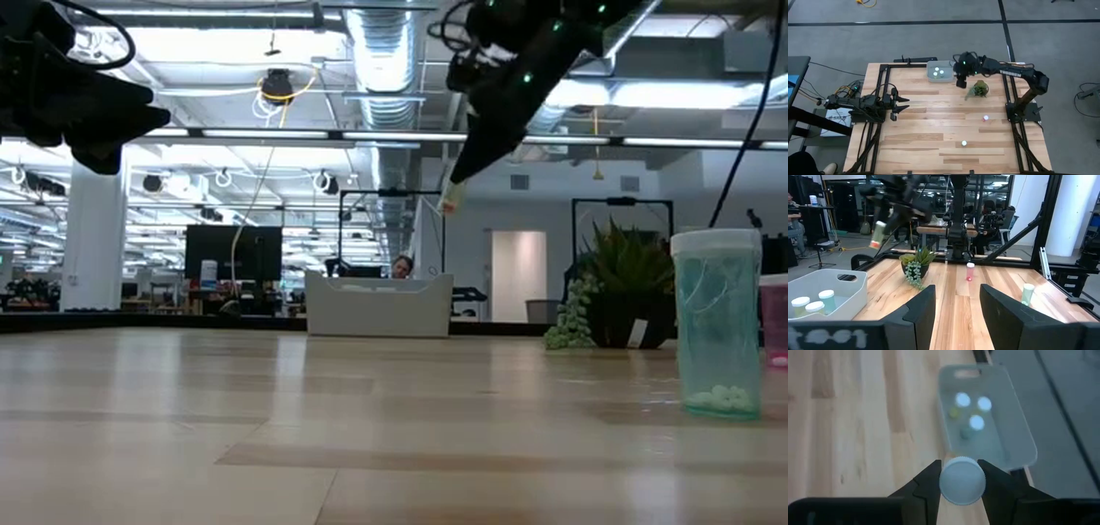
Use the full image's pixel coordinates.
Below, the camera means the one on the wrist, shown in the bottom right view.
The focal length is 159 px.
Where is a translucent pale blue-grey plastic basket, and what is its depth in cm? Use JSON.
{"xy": [1021, 435], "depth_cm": 29.2}
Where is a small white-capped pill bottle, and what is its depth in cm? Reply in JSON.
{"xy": [962, 481], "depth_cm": 8.7}
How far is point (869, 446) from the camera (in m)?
0.286
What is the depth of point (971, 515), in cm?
29.0
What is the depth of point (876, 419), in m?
0.305
